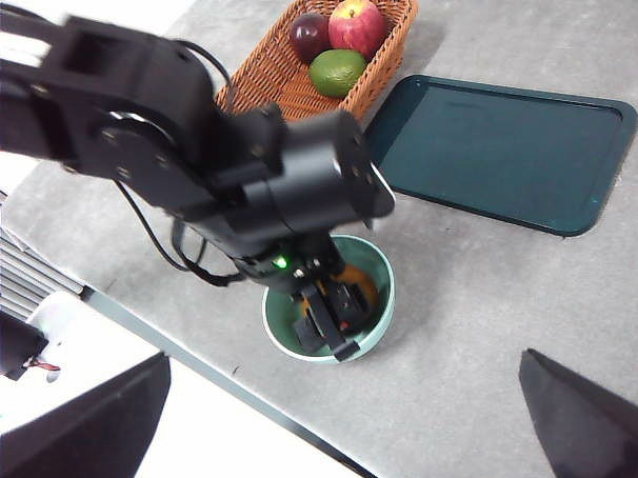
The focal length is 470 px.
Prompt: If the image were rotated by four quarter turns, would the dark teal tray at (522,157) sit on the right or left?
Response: Right.

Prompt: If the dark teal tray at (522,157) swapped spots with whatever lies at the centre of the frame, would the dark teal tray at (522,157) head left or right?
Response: Left.

